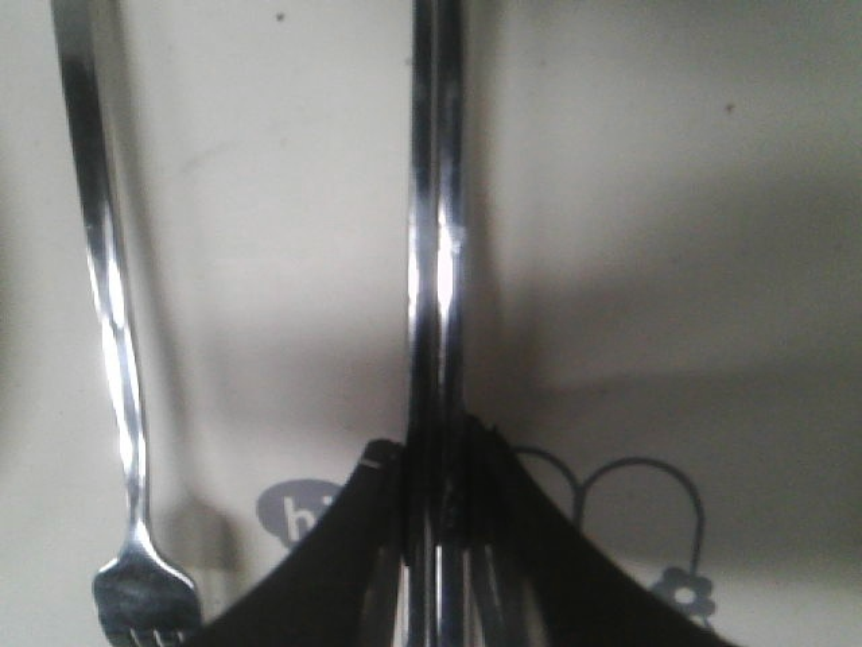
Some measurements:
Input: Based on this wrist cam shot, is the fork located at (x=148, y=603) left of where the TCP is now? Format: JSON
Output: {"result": true}
